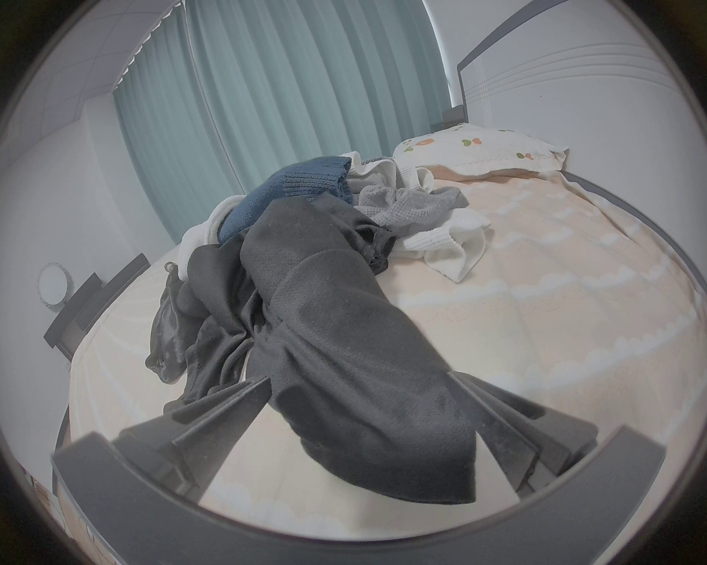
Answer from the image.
Q: Depth reading at the surface at x=409, y=211? Report lengths in mm. Leave out the unit.
A: 170
Q: Based on this photo, what's the distance between the surface at x=394, y=301 and the surface at x=208, y=229? Report lengths in mm. Leave out the unit.
A: 239
Q: I'd like the distance from the camera to the surface at x=456, y=265. Report lengths in mm. Leave out the unit.
A: 147
Q: How much distance separates the camera from the surface at x=316, y=329? Report lengths in mm. Leave out the unit.
A: 98
Q: does the camera sit more than 50 mm from the surface at x=343, y=323
A: yes
Q: In this picture, how far from the camera is the surface at x=394, y=301? Report lengths in mm. Leave out the unit.
A: 156
Q: What is the depth value of the surface at x=208, y=229? Report lengths in mm. Leave out the unit.
A: 203
Q: I'd like the distance from the camera to the surface at x=306, y=150. Report lengths in mm. Leave out the unit.
A: 1180
